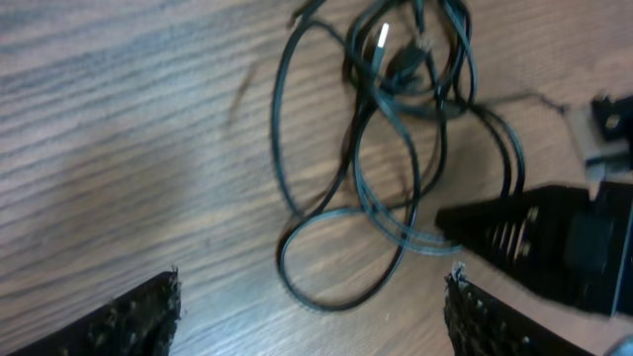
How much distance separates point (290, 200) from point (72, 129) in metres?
0.126

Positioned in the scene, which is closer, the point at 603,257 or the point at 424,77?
the point at 603,257

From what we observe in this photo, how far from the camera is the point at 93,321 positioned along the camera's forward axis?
0.208ft

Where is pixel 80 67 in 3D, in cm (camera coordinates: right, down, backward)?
(-11.9, -5.6, -16.0)

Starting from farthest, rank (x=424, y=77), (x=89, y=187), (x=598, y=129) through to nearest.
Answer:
(x=424, y=77)
(x=598, y=129)
(x=89, y=187)

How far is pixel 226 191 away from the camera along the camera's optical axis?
0.650ft

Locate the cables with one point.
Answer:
(396,69)

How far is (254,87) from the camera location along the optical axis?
200 millimetres

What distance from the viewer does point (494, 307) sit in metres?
0.073

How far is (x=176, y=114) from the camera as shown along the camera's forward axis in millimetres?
181

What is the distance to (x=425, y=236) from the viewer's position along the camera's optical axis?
0.916 ft

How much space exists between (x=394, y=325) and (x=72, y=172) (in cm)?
25.4

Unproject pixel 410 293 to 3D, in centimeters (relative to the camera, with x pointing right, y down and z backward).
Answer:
(8.1, 9.9, -27.7)

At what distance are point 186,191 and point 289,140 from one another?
0.071 metres

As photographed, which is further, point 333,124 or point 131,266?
point 333,124

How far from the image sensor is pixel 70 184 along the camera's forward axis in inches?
6.37

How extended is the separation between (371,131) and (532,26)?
8.99 inches

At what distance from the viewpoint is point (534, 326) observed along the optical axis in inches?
2.55
